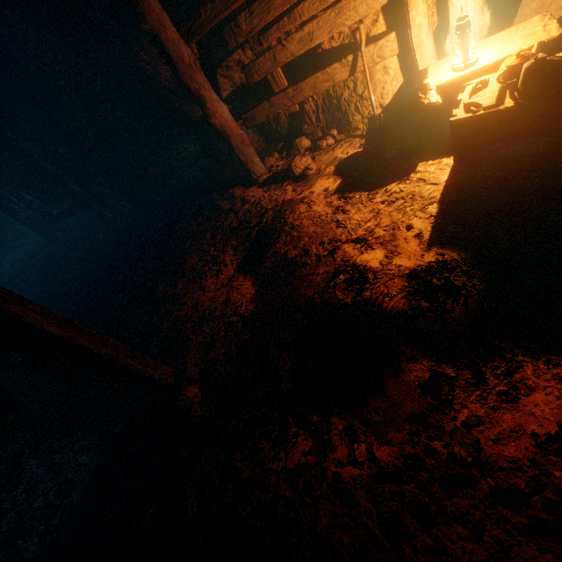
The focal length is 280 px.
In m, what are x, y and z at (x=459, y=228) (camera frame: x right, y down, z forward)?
(1.54, -0.45, 2.42)

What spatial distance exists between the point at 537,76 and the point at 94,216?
36.7 ft

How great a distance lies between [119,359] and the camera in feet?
8.84

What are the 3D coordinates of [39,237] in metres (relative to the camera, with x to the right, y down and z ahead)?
(-12.29, -2.21, 14.27)

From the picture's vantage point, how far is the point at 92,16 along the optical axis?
4262mm

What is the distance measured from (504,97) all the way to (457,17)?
130cm

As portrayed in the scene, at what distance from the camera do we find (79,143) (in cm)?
655

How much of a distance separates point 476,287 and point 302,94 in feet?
12.2

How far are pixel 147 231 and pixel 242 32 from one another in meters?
4.64

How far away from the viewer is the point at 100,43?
479cm

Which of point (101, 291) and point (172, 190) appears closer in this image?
point (101, 291)

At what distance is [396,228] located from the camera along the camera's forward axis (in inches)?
110

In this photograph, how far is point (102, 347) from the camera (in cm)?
258

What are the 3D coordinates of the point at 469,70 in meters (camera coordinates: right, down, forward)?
(1.90, -2.13, 2.84)

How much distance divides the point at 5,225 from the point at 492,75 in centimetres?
1801

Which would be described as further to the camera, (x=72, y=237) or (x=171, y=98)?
(x=72, y=237)

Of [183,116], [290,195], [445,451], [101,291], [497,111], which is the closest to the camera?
[445,451]

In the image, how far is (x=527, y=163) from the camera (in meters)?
2.55

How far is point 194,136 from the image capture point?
6309 millimetres

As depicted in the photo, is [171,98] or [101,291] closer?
[171,98]

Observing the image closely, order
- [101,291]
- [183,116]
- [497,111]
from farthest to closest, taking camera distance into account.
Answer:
[101,291], [183,116], [497,111]

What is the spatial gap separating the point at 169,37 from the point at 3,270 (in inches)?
574

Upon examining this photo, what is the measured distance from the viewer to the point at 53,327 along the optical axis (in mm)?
2279
